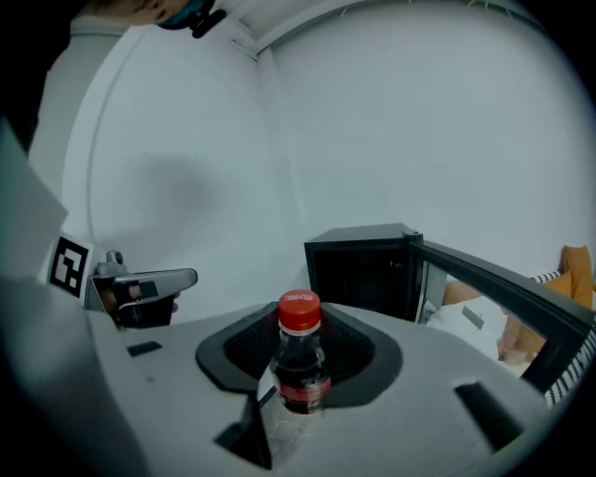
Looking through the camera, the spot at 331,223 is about 82.0 centimeters away.
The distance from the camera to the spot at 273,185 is 90.2 centimeters.
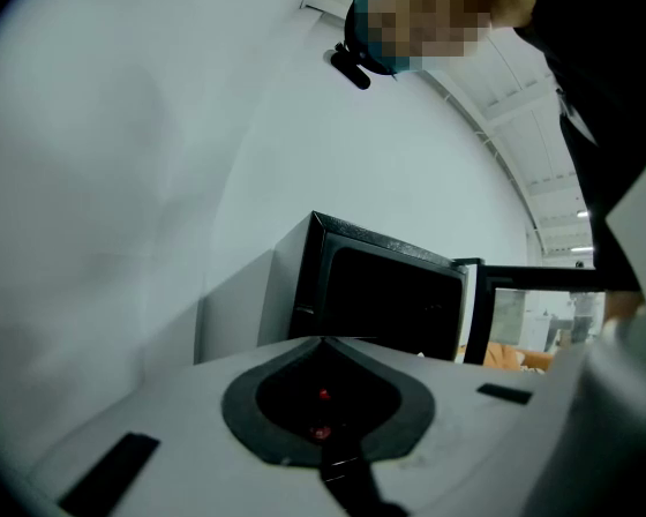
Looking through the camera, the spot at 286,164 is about 50.3 centimeters away.
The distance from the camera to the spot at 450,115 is 105.2 centimeters.
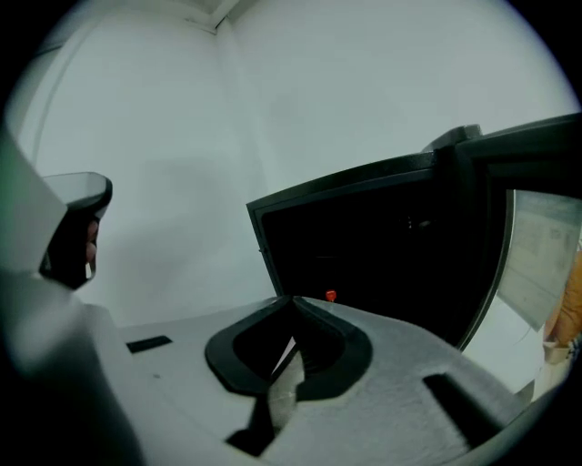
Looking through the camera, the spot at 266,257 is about 32.4 centimeters away.
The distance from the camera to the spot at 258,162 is 64.5 centimeters.
